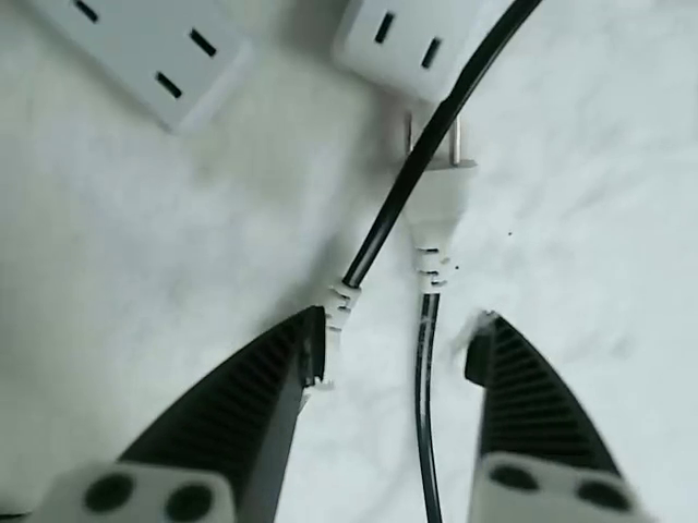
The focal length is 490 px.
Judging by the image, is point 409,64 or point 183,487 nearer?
point 183,487

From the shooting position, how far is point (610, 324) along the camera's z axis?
0.17m

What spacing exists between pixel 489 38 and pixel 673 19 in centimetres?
5.7

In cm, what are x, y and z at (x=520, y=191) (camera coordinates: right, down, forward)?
(5.4, -2.0, 15.0)

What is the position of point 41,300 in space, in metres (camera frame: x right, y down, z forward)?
(-0.088, 0.013, 0.146)

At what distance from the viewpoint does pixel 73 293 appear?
0.15 meters

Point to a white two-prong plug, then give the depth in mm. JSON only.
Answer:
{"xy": [437, 213], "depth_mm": 149}

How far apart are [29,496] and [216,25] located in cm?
16.4

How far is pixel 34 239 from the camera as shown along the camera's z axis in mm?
140

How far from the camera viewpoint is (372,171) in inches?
5.66

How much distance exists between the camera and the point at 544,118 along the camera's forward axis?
0.471ft

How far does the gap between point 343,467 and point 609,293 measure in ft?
0.36

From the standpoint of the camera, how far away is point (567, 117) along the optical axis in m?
0.14

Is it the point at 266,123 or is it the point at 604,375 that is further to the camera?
the point at 604,375

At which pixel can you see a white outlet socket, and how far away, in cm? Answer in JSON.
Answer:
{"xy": [409, 37], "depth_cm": 11.6}

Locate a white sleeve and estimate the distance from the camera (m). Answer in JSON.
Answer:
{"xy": [341, 302], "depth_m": 0.151}

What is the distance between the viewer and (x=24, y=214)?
5.43 inches

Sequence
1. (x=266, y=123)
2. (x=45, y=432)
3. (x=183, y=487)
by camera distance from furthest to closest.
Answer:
(x=45, y=432)
(x=266, y=123)
(x=183, y=487)

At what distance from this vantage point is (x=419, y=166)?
0.13 meters

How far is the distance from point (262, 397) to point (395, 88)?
8.0cm
